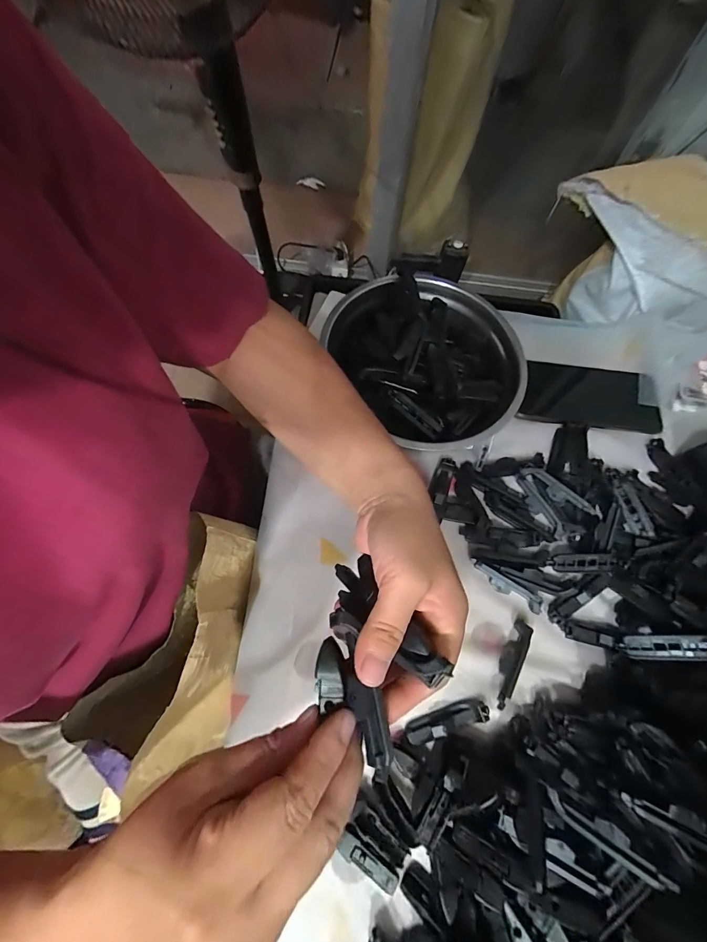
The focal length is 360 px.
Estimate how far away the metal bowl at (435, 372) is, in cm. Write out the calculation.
Endpoints: (374, 279), (491, 436)
True size ≈ 19.9 cm
Size in the image = √((491 - 374)² + (436 - 279)²) = 196 px
Distance = focal length × true size / size in the image = 360 × 19.9 / 196 = 36.6 cm
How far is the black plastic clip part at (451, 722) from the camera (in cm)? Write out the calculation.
Endpoints: (404, 736), (487, 705)
True size ≈ 7.5 cm
Size in the image = √((487 - 404)² + (736 - 705)²) = 89 px
Distance = focal length × true size / size in the image = 360 × 7.5 / 89 = 30.3 cm
